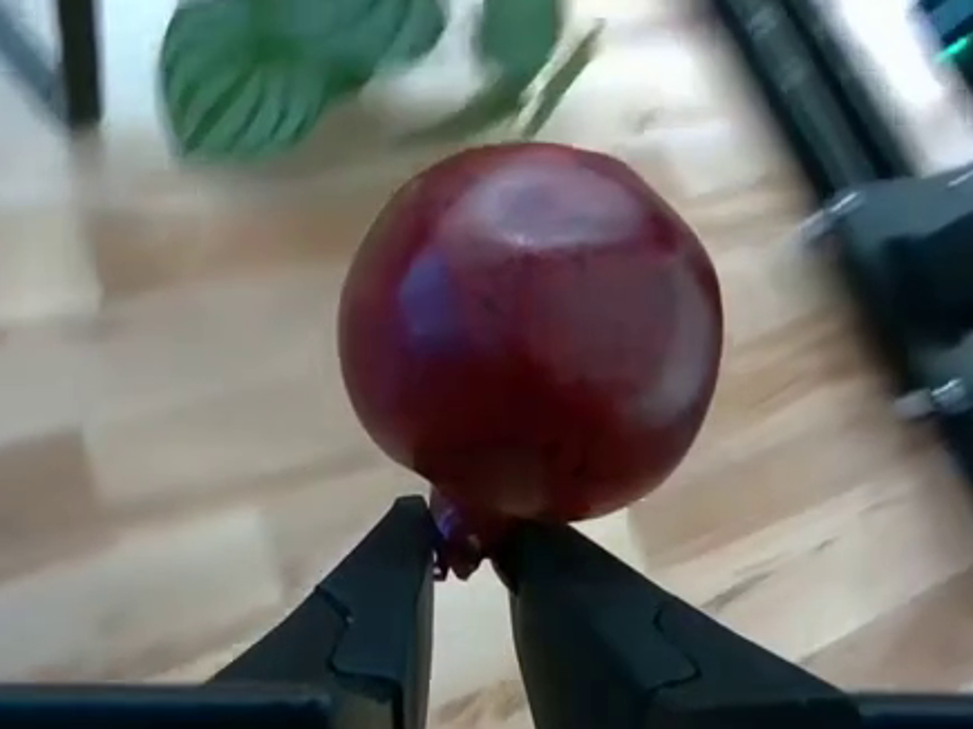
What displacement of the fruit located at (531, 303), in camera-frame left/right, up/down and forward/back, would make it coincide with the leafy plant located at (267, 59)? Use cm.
left by 5.7, up by 10.5, forward by 16.4
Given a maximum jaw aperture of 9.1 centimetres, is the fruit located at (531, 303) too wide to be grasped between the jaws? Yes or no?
no
